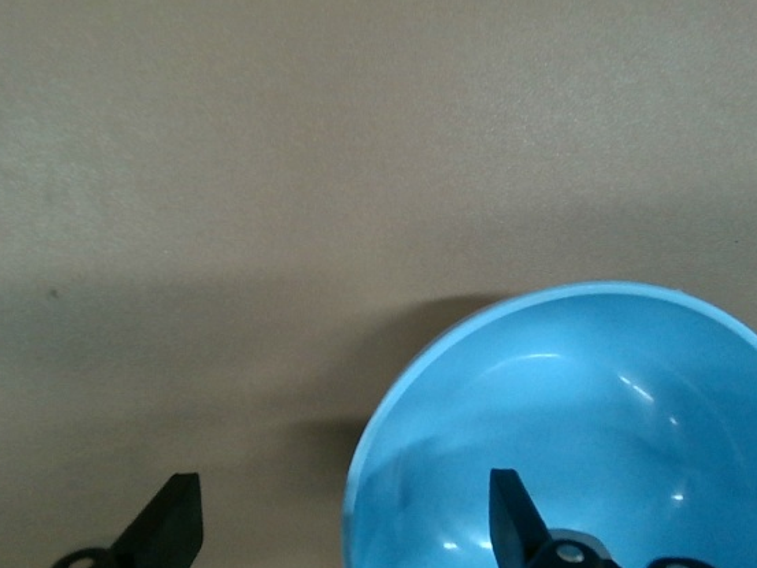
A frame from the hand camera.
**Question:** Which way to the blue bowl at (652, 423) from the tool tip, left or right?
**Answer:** Right

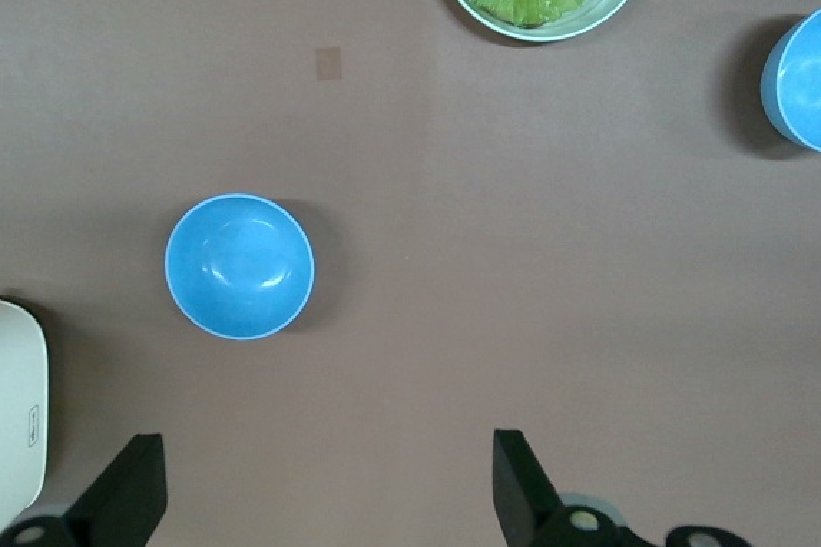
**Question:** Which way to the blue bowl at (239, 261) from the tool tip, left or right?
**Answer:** Left

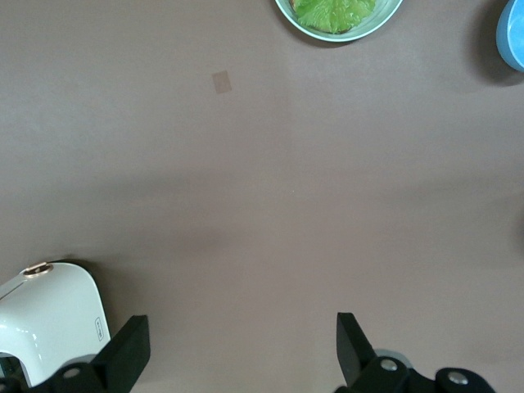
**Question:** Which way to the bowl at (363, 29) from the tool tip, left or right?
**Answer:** Right

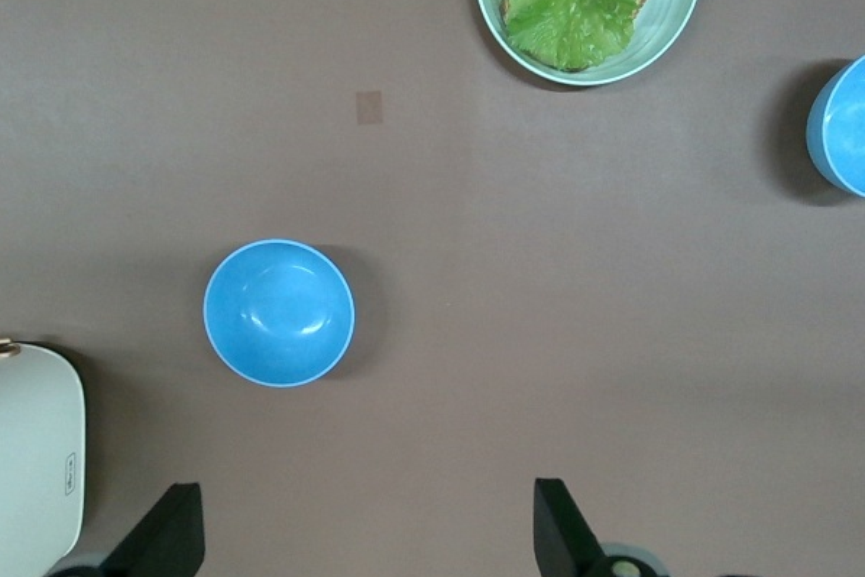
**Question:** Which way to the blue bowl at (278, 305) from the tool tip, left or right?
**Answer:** Left

